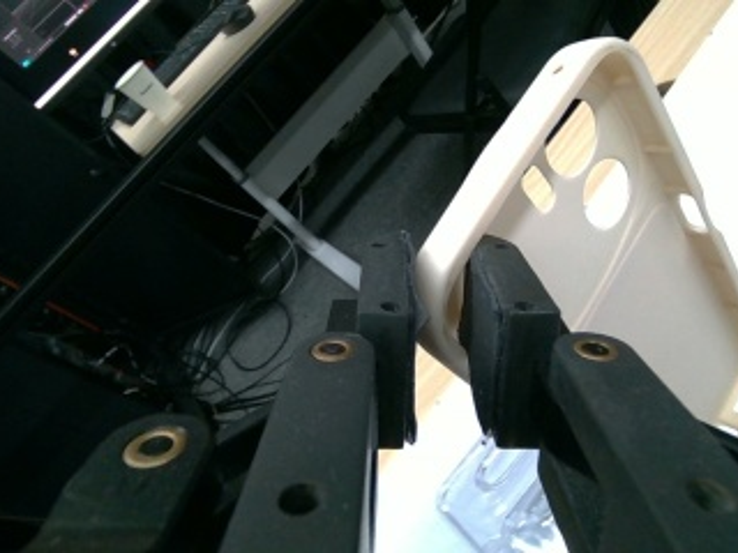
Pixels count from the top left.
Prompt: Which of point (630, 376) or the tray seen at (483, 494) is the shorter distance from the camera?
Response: point (630, 376)

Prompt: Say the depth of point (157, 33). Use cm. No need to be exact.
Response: 148cm

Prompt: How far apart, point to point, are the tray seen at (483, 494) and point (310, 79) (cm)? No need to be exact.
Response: 168cm

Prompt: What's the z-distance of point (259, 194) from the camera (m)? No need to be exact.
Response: 1.59m

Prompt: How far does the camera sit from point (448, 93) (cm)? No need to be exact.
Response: 105cm

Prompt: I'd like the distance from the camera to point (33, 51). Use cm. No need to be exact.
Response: 121cm

